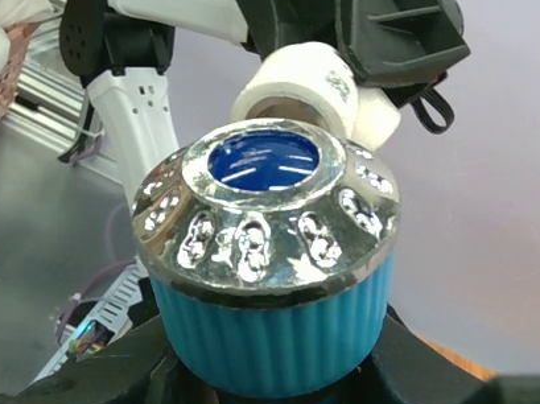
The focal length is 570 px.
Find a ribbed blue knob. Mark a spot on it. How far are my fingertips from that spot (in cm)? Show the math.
Where the fingertips would meet: pixel (280, 283), depth ≈ 14.9 cm
Ribbed blue knob: pixel (268, 205), depth ≈ 7.1 cm
Forward = object depth − fingertip depth = 7.1 − 14.9 = -7.8 cm
Right of the fingertips ≈ 0.2 cm
Down from the fingertips ≈ -2.0 cm
Distance = √(forward² + right² + down²) = √((-7.8)² + 0.2² + (-2.0)²) = 8.1 cm
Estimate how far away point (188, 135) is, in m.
0.820
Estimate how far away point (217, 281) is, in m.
0.068
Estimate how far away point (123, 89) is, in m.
0.516
